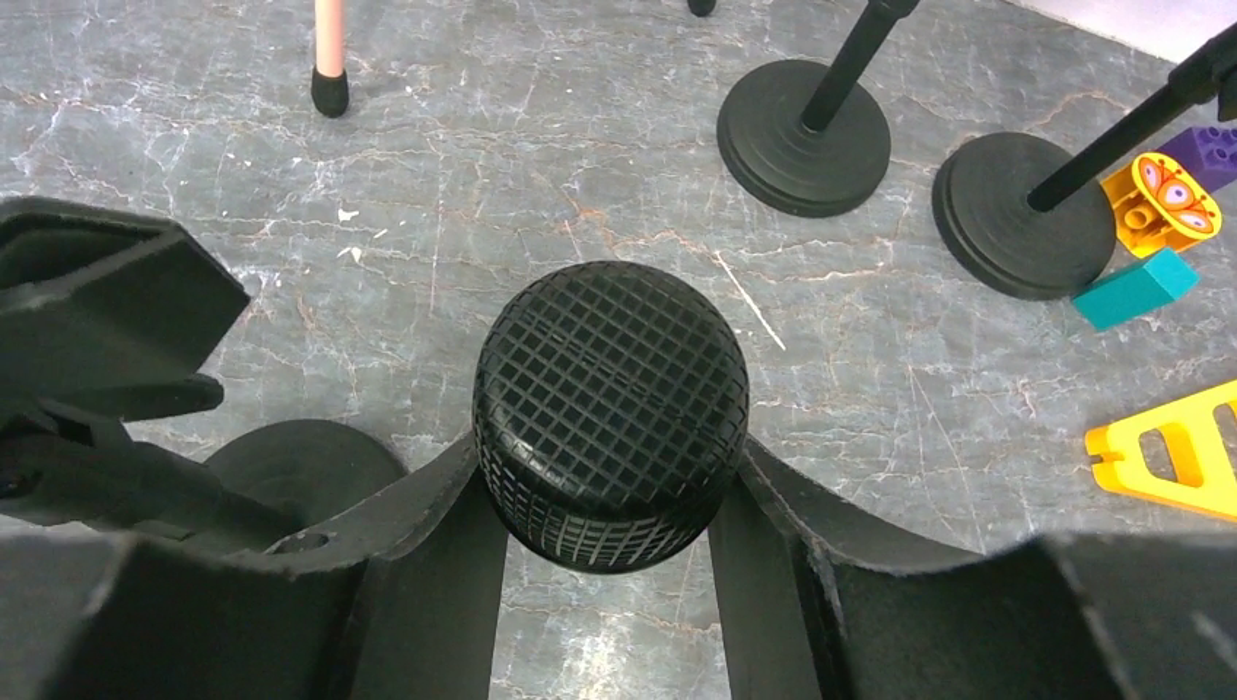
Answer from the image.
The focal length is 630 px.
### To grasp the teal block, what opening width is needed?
My estimate is 2.8cm.

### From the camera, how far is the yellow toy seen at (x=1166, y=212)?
About 37.7cm.

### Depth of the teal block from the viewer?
It's 34.1cm away.

